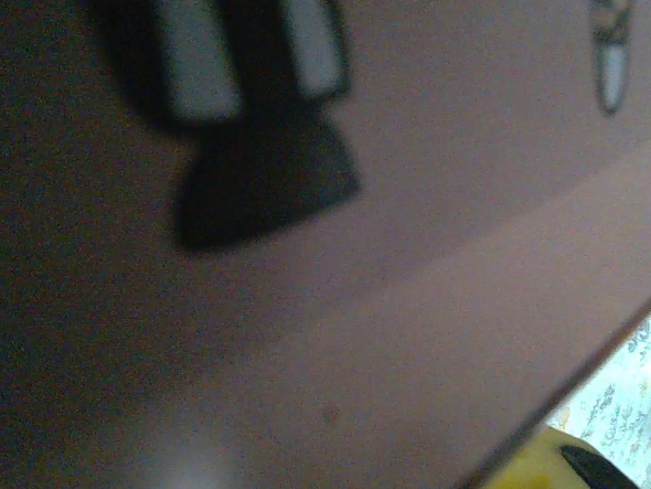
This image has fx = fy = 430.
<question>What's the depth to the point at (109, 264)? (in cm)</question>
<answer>9.1 centimetres</answer>
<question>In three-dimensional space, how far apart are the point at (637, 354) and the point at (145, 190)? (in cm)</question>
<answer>34.8 centimetres</answer>
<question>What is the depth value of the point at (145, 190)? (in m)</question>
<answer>0.093 metres</answer>
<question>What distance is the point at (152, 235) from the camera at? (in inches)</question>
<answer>3.7 inches</answer>
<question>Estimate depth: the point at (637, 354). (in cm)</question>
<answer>30.2 centimetres</answer>
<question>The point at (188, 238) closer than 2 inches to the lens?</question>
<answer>nope</answer>
